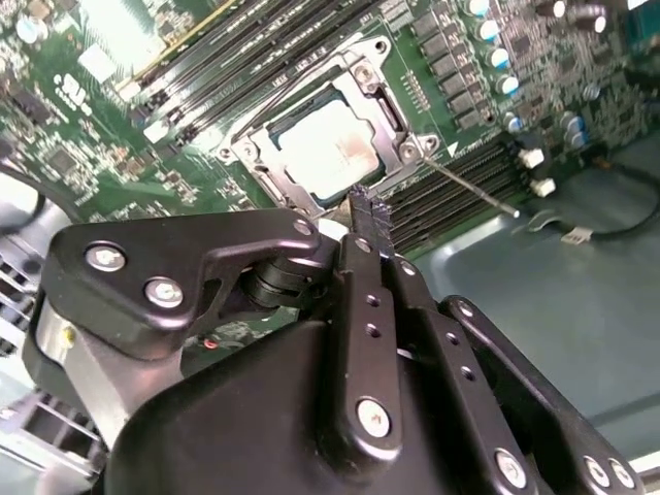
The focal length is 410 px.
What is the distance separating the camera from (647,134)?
8.71 inches

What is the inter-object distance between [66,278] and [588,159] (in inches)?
10.01

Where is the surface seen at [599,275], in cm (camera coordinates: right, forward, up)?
(12.3, 18.3, -1.4)

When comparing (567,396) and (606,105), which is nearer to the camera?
(567,396)

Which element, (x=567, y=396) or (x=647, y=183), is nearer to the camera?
(x=567, y=396)

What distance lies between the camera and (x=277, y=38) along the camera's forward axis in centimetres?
18.6

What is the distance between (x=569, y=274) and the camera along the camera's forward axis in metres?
0.192

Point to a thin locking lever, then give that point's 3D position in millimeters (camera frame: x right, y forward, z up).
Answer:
[469, 186], at (78, 226, 33)

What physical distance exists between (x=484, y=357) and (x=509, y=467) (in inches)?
1.66

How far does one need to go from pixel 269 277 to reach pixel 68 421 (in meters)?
0.207

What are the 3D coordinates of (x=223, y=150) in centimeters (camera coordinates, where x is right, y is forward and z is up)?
(-5.5, 21.5, 5.0)

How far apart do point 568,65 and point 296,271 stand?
0.183 m

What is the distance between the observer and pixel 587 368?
0.158 meters

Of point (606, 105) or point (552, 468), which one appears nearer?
point (552, 468)

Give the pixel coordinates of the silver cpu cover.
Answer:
(384, 101)

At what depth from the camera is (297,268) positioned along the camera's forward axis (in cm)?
11.2

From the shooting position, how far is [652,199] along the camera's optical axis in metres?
0.190

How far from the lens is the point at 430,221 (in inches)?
9.49

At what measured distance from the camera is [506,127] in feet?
0.694
